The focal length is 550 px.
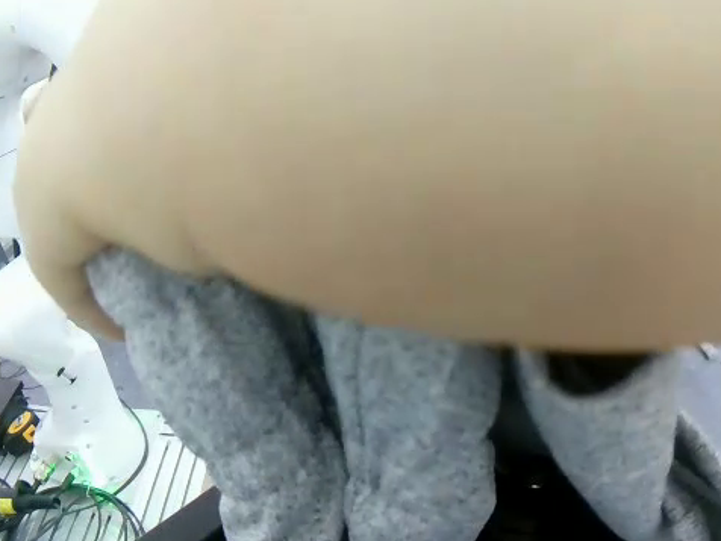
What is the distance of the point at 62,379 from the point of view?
68.3 cm

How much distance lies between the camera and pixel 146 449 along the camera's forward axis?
2.792 feet

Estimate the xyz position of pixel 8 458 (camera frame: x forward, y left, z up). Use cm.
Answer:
(80.6, 63.7, -33.9)

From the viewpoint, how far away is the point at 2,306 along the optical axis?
1.902ft

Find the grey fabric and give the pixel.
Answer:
(374, 462)

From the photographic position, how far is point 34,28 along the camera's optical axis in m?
0.49

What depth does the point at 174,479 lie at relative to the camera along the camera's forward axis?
2.634 ft

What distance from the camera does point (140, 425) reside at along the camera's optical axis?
0.89 meters

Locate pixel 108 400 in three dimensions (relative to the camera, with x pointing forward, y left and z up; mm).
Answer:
(766, 386, -199)

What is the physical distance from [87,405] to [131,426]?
0.12 meters

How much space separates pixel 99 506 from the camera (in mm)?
731

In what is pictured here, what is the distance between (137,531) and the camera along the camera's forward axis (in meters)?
0.70
